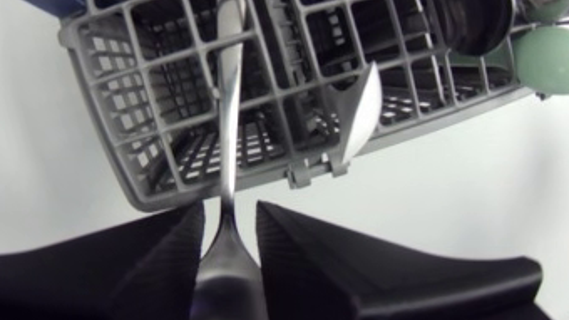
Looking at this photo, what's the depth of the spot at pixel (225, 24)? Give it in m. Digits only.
0.098
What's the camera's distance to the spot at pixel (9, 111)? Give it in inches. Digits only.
8.2
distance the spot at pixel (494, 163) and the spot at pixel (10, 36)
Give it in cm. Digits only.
35.7
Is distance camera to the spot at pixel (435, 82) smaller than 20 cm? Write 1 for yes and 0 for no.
1
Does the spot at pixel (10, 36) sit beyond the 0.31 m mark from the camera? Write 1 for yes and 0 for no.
0
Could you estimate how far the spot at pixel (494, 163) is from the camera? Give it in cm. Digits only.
25.6
